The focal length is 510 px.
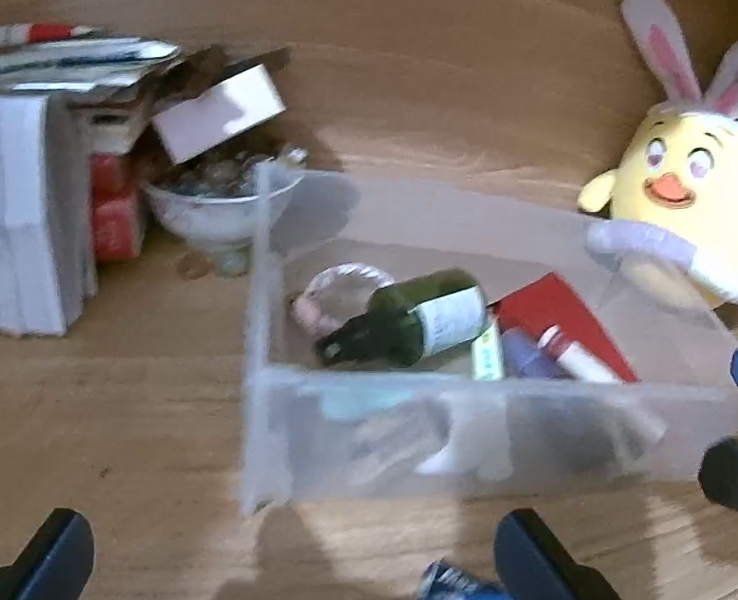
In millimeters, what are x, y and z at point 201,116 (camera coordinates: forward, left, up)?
(272, 93, 110)

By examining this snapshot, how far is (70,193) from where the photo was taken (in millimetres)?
220

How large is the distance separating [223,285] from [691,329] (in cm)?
28.8

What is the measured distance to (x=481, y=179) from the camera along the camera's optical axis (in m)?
0.431

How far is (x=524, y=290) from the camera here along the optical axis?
29.6 centimetres

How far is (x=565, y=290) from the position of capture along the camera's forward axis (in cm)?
30.1

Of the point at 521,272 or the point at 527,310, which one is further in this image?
the point at 521,272

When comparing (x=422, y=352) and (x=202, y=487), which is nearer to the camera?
(x=202, y=487)

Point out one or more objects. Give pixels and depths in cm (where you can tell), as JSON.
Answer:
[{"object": "clear plastic bin", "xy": [270, 367]}, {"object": "red packet", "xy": [558, 318], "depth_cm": 28.4}, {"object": "dark green spray bottle", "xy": [410, 323], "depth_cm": 23.7}]

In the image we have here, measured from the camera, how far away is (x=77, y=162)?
221 millimetres

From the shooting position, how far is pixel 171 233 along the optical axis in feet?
1.084

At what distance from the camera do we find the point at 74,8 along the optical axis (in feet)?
0.866

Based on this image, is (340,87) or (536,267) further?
(340,87)

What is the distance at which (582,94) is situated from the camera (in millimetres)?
400

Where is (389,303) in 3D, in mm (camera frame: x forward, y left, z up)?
(241, -10, -1)

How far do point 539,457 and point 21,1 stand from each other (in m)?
0.412

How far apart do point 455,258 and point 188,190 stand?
0.545 ft

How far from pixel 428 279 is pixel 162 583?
18.6 centimetres
